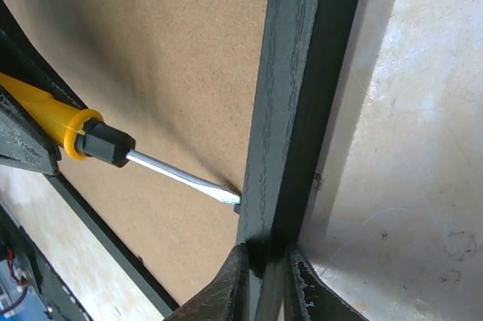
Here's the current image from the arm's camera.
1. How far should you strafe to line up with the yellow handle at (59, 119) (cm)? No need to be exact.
Left: 8 centimetres
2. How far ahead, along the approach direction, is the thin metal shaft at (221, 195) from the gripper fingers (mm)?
About 12 millimetres
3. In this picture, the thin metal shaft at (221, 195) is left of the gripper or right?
Left
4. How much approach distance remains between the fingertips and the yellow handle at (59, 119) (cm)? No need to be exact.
About 4 centimetres
